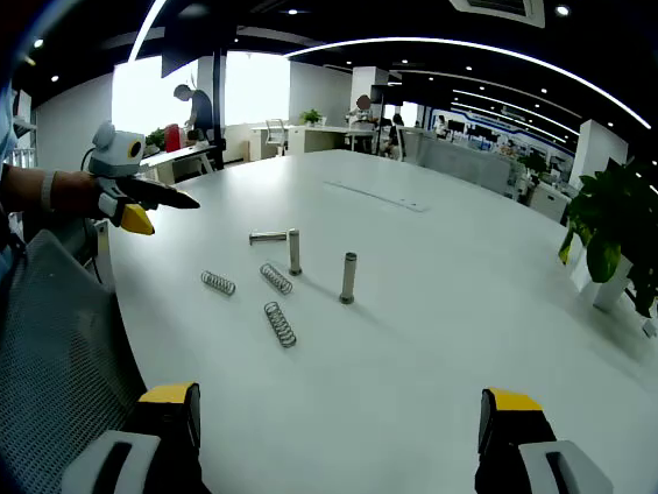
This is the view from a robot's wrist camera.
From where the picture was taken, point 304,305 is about 264 mm away.
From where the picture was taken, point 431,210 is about 556 mm away.
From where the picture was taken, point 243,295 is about 272 mm away.
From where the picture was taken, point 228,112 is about 3756 mm away.
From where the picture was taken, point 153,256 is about 334 mm away.
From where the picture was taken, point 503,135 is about 4252 mm away.
